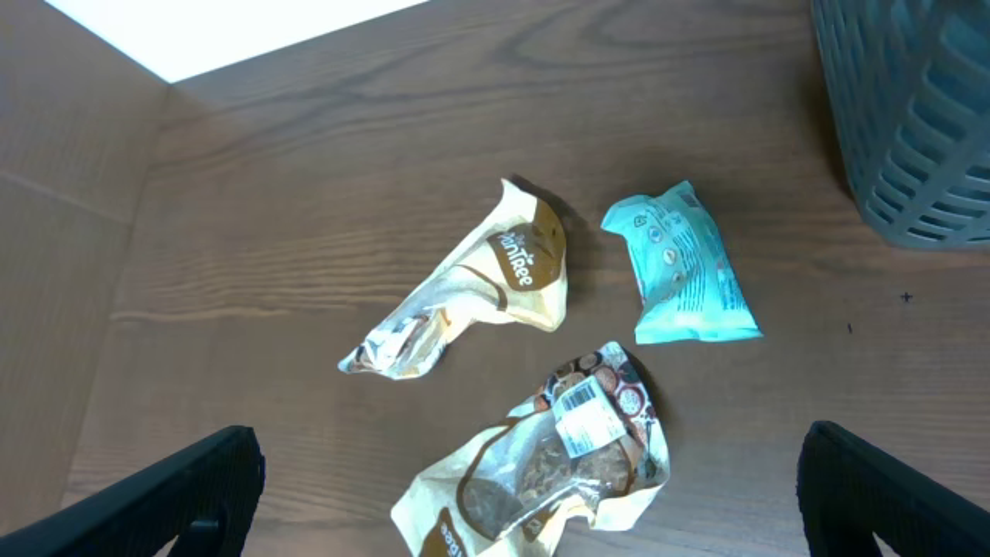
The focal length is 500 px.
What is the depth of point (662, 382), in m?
0.356
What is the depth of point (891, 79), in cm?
21.7
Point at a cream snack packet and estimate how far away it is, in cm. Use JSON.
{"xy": [497, 283], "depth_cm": 37.3}
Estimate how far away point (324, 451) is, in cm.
44.7
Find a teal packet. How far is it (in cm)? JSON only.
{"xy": [696, 308], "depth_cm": 32.7}
